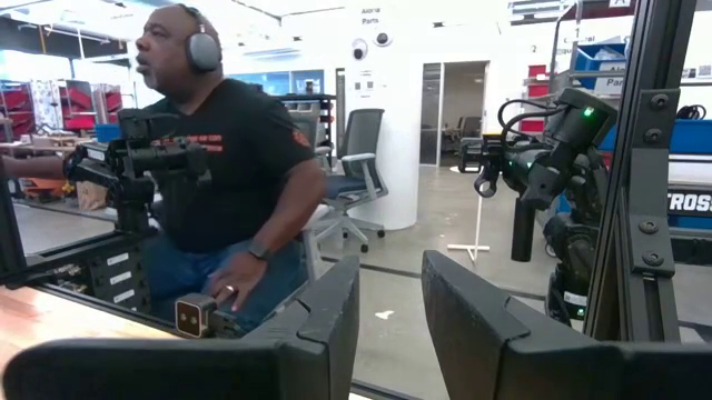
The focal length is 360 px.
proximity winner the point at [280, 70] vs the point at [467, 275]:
The point at [467, 275].
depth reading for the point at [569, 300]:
49.6 cm.
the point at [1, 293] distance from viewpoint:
56.4 cm.
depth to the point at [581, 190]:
45.7 cm.
